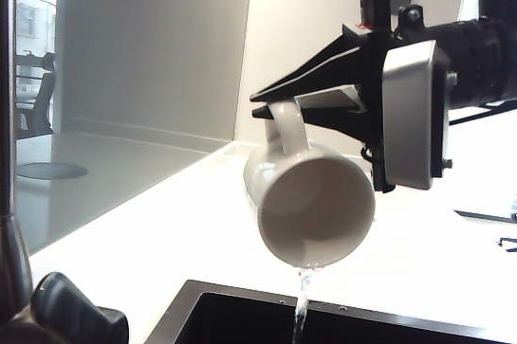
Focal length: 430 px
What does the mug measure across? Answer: 11.0 cm
